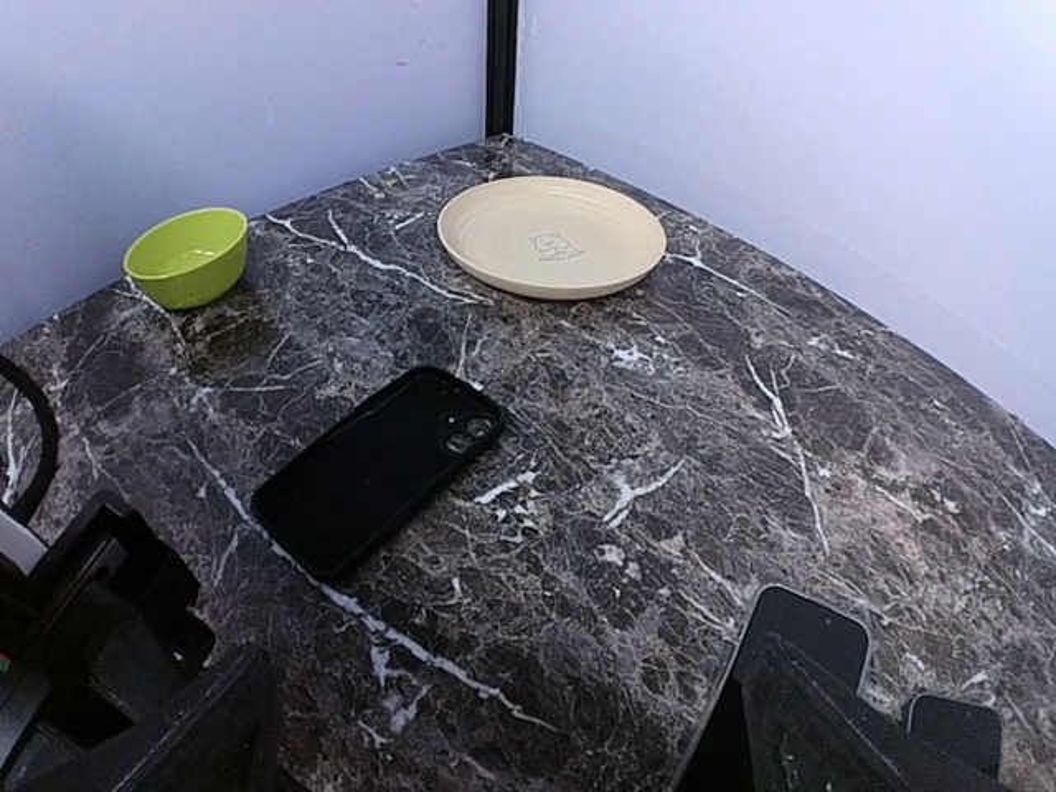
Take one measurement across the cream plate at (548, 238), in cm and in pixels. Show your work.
Physical size ≈ 19.6 cm
Opposite edges: (437, 229), (666, 246)
Size in pixels = √((666 - 437)² + (246 - 229)²) = 230 px
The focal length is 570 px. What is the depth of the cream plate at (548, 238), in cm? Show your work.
Depth = focal length × physical size / size in pixels = 570 × 19.6 / 230 = 48.6 cm
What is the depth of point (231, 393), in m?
0.36
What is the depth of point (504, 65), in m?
0.69
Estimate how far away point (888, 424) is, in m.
0.36
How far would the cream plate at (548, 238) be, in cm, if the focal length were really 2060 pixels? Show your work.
Depth = focal length × physical size / size in pixels = 2060 × 19.6 / 230 = 175.5 cm
